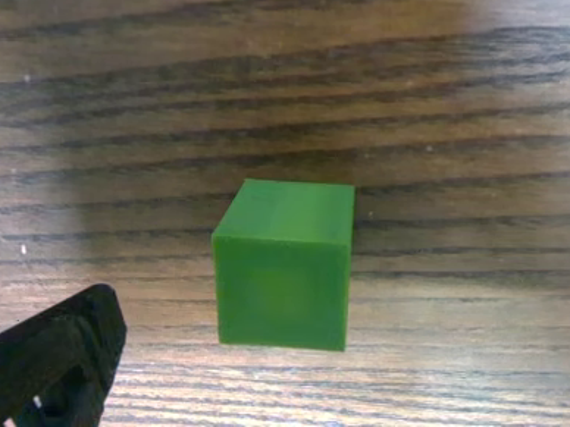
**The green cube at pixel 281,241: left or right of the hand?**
Left.

